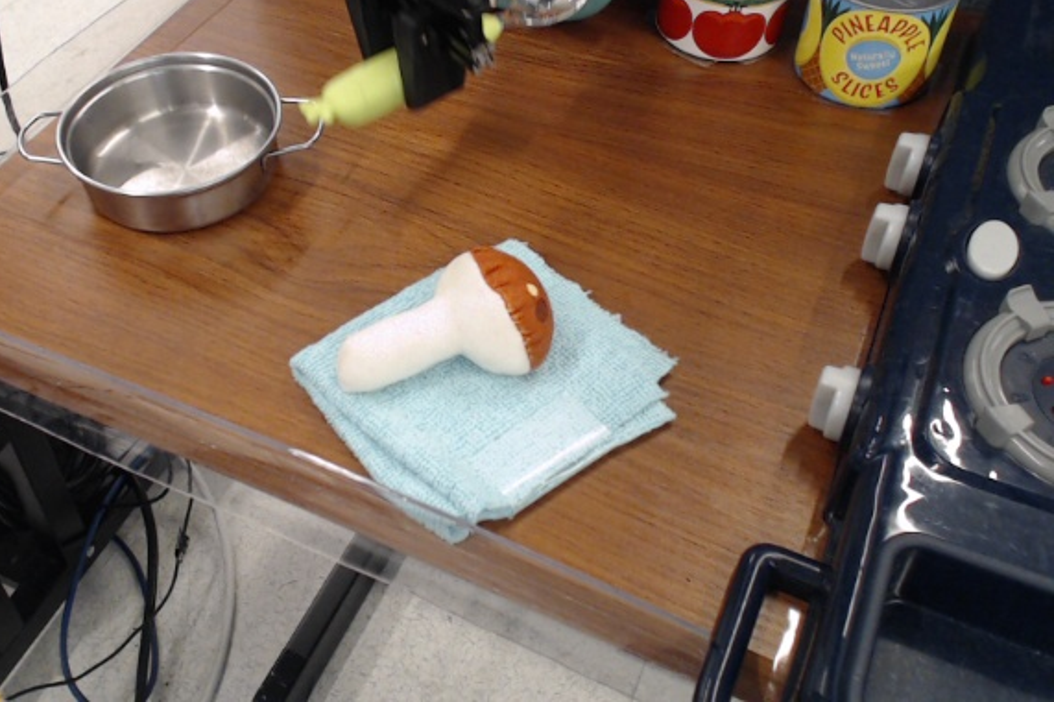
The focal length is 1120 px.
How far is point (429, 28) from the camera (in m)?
0.43
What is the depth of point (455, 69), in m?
0.47
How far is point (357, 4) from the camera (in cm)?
46.1
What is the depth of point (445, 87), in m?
0.47
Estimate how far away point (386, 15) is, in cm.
47.5
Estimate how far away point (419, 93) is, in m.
0.46
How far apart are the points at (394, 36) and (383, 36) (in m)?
0.006
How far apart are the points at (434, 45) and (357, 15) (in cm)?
4.6
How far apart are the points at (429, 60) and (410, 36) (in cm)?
1.3
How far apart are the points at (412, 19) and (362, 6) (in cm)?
3.8
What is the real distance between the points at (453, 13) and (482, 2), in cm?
2.8
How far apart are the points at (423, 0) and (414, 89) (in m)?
0.04
